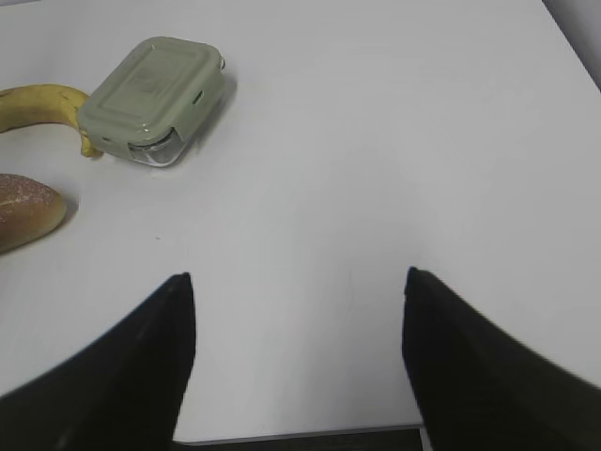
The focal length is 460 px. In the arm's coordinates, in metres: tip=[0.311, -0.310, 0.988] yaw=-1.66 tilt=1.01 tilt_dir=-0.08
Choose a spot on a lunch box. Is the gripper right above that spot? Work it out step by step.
Lunch box: pixel (154, 93)
Spot straight below the gripper: (299, 431)
Offset right in the picture ≈ -0.126 m
Offset up in the picture ≈ 0.274 m
Picture right, in the arm's axes = (cos(yaw), sin(yaw)) = (cos(-1.66), sin(-1.66)) = (-0.089, -0.996)
Picture up, in the arm's axes = (-sin(yaw), cos(yaw)) = (0.996, -0.089)
Move = offset right × picture right + offset up × picture up = -0.126 × (-0.089, -0.996) + 0.274 × (0.996, -0.089) = (0.284, 0.101) m
Target = tip + move = (0.311, -0.310) + (0.284, 0.101) = (0.595, -0.209) m
Length of the move = √(0.284² + 0.101²) = 0.301 m
Lined up (within 0.02 m)? 0.301 ≥ 0.02, so no
